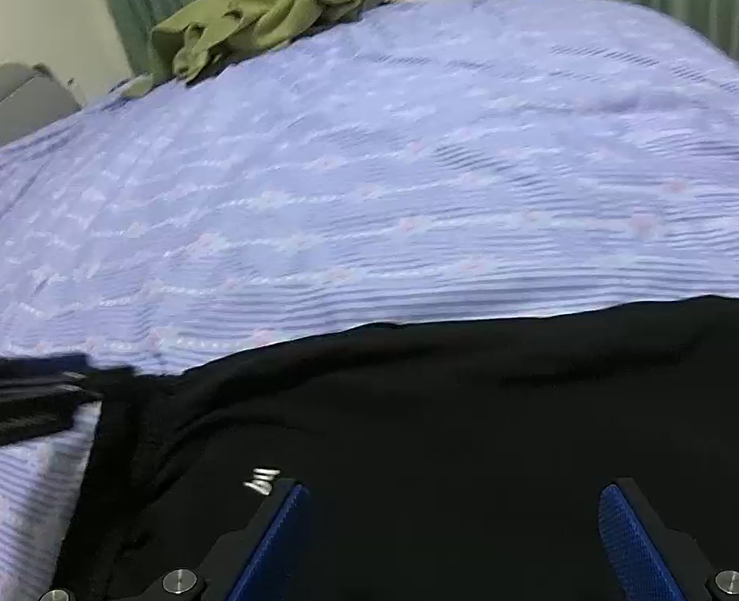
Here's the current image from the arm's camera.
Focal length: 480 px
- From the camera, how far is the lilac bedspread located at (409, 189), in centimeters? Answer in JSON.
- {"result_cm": 37.9}
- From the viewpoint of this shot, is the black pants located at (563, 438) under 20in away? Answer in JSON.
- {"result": true}
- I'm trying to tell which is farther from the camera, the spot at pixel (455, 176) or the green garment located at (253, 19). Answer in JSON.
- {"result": "green garment located at (253, 19)"}
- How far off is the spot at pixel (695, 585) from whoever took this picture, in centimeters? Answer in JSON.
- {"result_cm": 5.5}
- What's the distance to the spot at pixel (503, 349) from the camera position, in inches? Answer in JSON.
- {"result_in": 9.3}
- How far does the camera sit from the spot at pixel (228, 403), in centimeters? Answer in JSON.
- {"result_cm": 25.8}
